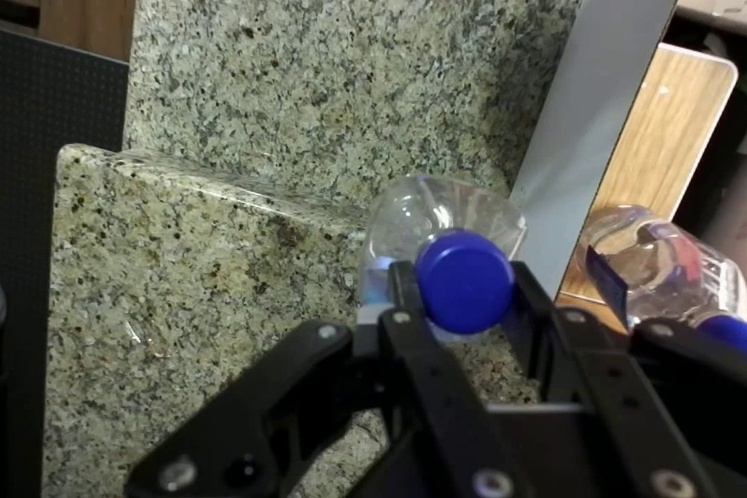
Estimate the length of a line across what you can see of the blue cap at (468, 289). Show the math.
Actual span ≈ 3.3 cm
Edge pixels: (451, 228), (481, 332)
Span in pixels = √((481 - 451)² + (332 - 228)²) = 108 px
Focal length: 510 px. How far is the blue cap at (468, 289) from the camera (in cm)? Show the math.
Depth = focal length · actual span / span in pixels = 510 · 3.3 / 108 = 15.6 cm
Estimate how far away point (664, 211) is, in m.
0.41
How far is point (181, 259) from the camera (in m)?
0.52
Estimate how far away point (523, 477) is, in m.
0.07
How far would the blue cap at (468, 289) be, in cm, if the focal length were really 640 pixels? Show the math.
Depth = focal length · actual span / span in pixels = 640 · 3.3 / 108 = 19.6 cm
